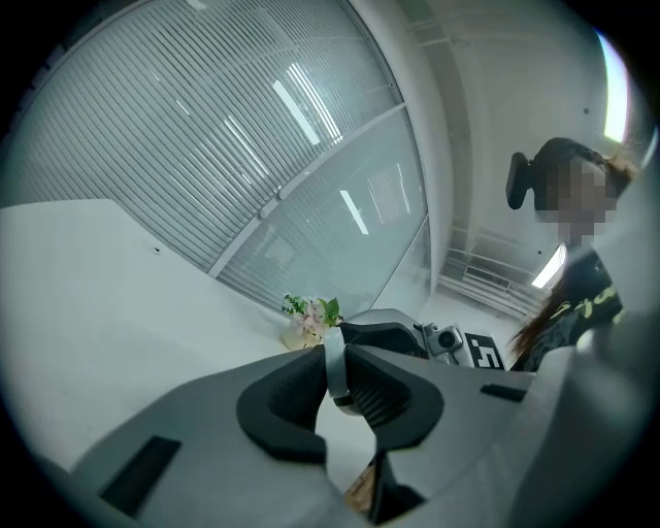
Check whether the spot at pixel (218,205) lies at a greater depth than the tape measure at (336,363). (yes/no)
Yes
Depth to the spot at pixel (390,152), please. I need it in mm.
829 millimetres
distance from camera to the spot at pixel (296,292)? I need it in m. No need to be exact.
0.72 metres
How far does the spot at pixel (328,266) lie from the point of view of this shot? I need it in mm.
803 millimetres
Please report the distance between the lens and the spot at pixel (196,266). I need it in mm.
413 millimetres
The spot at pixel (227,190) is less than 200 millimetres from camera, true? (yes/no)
No
